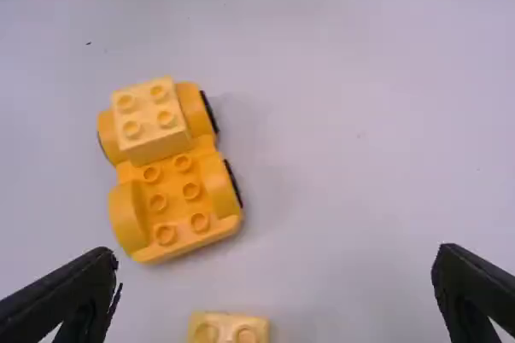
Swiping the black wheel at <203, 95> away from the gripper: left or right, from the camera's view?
left
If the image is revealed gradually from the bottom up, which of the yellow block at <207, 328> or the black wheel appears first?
the yellow block
